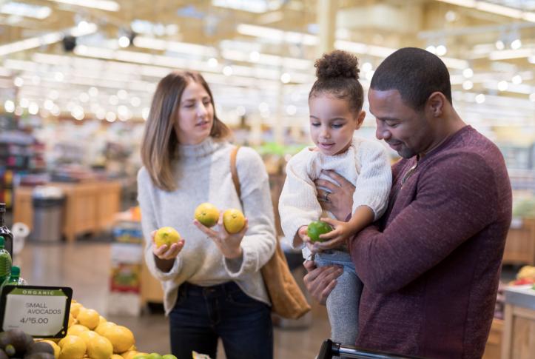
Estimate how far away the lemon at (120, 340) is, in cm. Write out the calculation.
Opposite edges: (112, 325), (129, 350)
Physical size ~ 9.9 cm
Size in pixels = sqrt((129 - 112)**2 + (350 - 325)**2) = 30 px
Focal length ~ 660 px
Distance from the camera = focal length * physical size / size in pixels = 660 * 9.9 / 30 = 217.8 cm
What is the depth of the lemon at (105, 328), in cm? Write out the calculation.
Opposite edges: (110, 321), (99, 334)
Physical size ~ 5.9 cm
Size in pixels = sqrt((110 - 99)**2 + (334 - 321)**2) = 17 px
Distance from the camera = focal length * physical size / size in pixels = 660 * 5.9 / 17 = 229.1 cm
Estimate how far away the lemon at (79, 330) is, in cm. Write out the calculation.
Opposite edges: (68, 328), (89, 330)
Physical size ~ 6.8 cm
Size in pixels = sqrt((89 - 68)**2 + (330 - 328)**2) = 21 px
Distance from the camera = focal length * physical size / size in pixels = 660 * 6.8 / 21 = 213.7 cm
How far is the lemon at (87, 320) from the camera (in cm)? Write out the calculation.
Opposite edges: (78, 312), (99, 322)
Physical size ~ 8.1 cm
Size in pixels = sqrt((99 - 78)**2 + (322 - 312)**2) = 23 px
Distance from the camera = focal length * physical size / size in pixels = 660 * 8.1 / 23 = 232.4 cm
